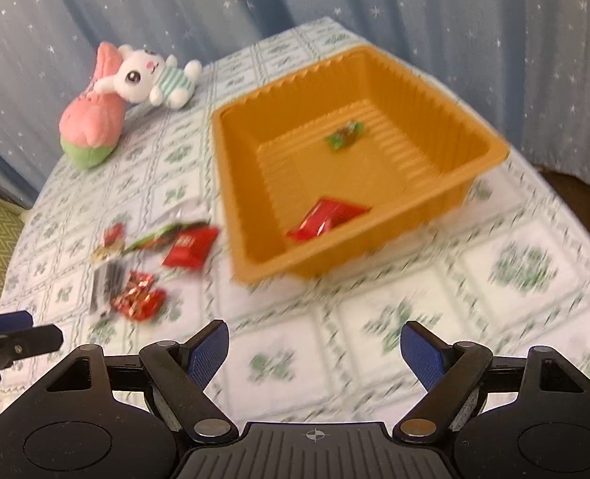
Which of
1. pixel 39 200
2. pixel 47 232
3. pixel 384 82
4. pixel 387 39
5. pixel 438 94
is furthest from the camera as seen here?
pixel 387 39

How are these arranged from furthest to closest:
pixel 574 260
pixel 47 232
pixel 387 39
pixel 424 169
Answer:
pixel 387 39, pixel 47 232, pixel 424 169, pixel 574 260

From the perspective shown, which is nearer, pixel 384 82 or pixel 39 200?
pixel 384 82

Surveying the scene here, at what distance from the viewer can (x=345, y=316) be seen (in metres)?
0.257

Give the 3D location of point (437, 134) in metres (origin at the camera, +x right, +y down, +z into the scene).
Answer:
(0.127, -0.095, 0.289)

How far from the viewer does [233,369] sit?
264 mm

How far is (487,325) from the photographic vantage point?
21.1 centimetres

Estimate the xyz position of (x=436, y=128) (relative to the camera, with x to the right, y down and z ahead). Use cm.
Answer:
(12.6, -10.0, 28.6)

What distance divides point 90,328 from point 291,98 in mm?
369

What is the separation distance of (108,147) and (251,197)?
44.1 cm

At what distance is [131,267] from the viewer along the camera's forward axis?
0.392m

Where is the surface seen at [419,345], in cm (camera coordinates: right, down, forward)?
(4.1, 3.5, 10.7)

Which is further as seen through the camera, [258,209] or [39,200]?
[39,200]

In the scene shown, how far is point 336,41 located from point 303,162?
1.104 feet

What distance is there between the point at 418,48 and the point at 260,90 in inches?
24.25

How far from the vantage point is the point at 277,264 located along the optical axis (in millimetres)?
229

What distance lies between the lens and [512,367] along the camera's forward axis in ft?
0.249

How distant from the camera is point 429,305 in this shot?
0.777 feet

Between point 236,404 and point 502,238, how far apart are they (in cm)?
24.5

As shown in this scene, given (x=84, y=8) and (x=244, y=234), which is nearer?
(x=244, y=234)

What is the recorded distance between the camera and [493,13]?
0.608 metres

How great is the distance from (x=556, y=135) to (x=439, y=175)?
1060 millimetres

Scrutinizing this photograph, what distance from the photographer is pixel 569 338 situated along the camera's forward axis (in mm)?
177
